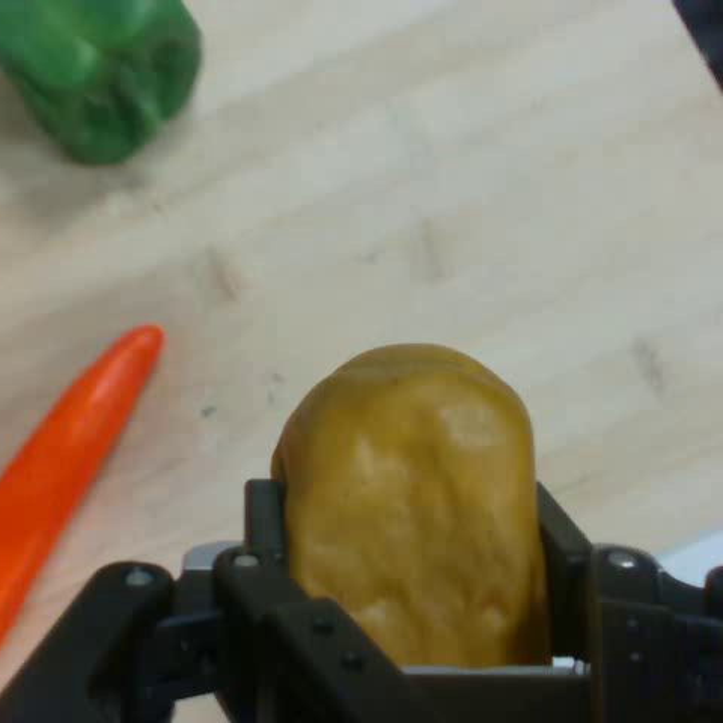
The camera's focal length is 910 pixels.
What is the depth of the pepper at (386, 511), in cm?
14.9
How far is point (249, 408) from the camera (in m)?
0.330
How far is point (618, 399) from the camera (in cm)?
32.5
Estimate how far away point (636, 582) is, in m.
0.128
